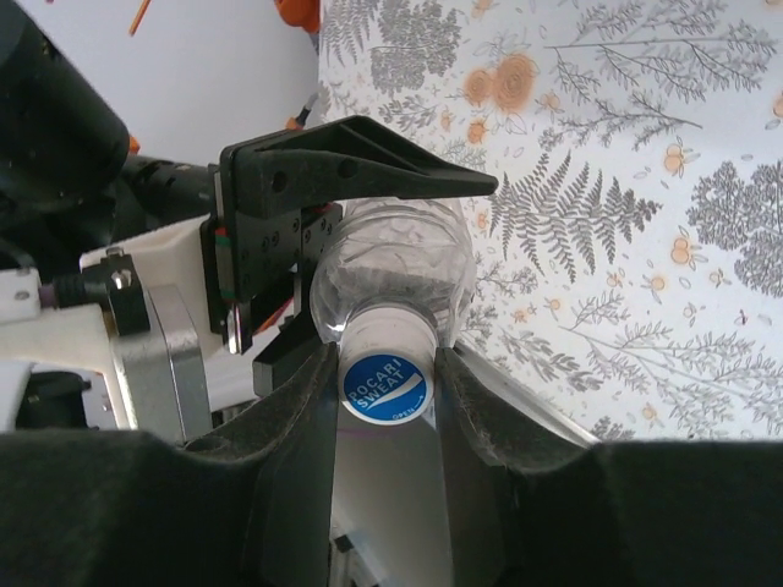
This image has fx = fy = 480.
Tell me the move, in the camera's own directions (left/right, up/down, forward/back), that brings the blue label at pixel 384,385 to where the bottle cap at pixel 389,343 is. (Unit: cm)
0.1 cm to the right, then 1.3 cm up, then 0.2 cm back.
Is the blue label narrow enough to fit in a gripper that opens to 5.8 cm? Write 1 for yes and 0 for no.
1
